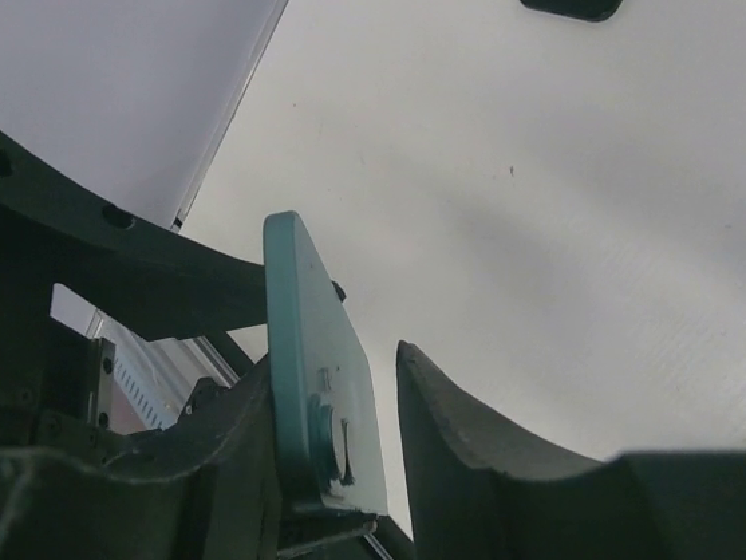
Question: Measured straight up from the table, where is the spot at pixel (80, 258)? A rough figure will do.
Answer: ~29cm

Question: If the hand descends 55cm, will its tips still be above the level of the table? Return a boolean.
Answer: false

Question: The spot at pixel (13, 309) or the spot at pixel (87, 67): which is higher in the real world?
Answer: the spot at pixel (13, 309)

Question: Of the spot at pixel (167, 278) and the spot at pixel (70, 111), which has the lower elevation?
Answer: the spot at pixel (70, 111)

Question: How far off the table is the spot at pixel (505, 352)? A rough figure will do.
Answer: ~0cm

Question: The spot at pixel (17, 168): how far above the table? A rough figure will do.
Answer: ~31cm

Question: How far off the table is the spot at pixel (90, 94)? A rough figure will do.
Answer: ~10cm

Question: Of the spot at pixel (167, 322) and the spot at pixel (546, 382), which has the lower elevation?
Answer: the spot at pixel (546, 382)

